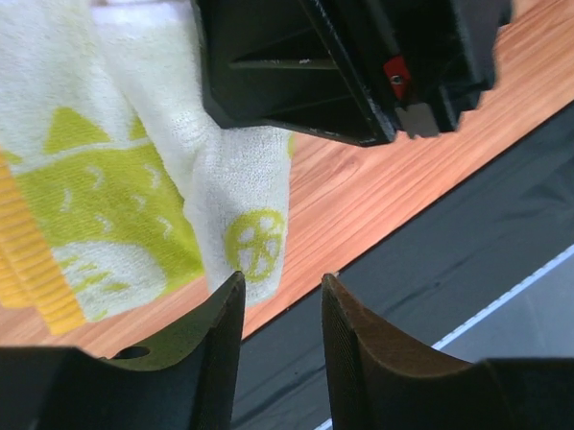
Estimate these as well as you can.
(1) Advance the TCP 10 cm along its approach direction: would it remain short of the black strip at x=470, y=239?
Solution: No.
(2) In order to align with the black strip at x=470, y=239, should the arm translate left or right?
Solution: Pretty sure it's right.
